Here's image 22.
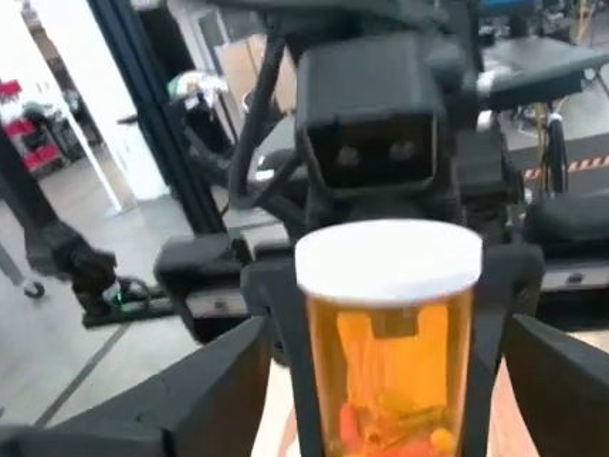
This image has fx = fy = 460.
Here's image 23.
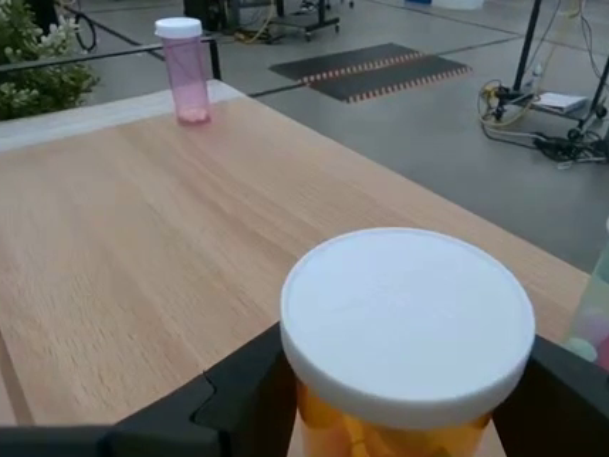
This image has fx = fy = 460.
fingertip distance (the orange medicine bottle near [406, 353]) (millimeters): 33
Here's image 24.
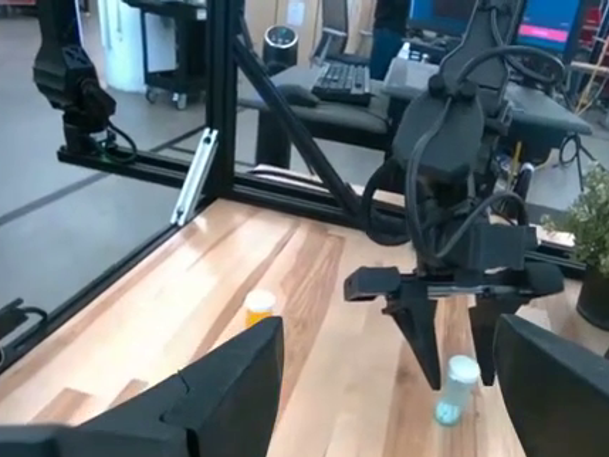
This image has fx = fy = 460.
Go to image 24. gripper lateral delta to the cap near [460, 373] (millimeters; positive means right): 82
